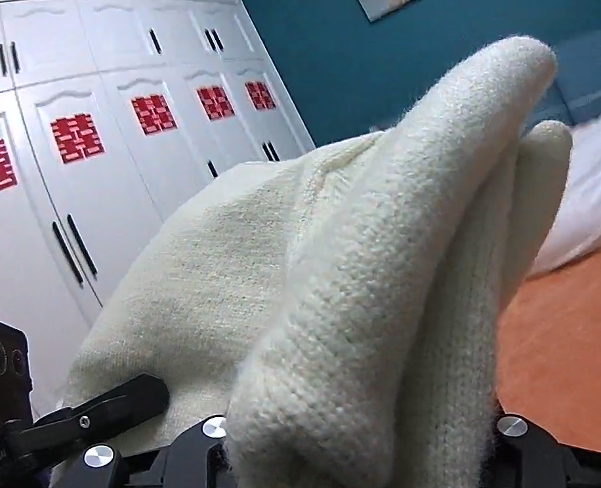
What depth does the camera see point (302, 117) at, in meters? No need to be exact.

2.3 meters

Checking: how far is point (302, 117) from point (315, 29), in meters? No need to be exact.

0.5 meters

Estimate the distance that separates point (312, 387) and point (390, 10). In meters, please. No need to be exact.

2.2 meters

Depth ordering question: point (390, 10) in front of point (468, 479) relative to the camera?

no

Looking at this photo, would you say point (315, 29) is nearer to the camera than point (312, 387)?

no

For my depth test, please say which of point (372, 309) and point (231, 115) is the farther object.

point (231, 115)

